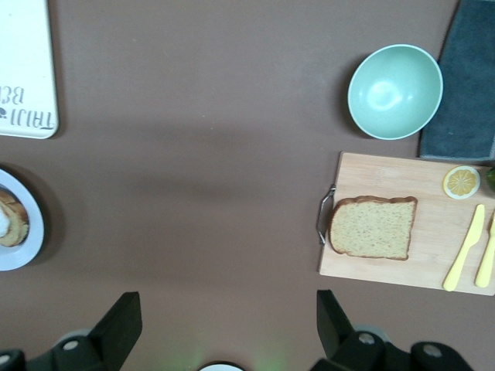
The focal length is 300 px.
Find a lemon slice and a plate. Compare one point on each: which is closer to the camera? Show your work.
Lemon slice: at (461, 181), depth ≈ 49.9 cm
Plate: at (16, 256), depth ≈ 57.7 cm
Compare the depths: 49.9 < 57.7
Closer: lemon slice
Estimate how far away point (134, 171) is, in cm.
54.5
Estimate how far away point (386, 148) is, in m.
0.506
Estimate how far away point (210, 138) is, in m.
0.519
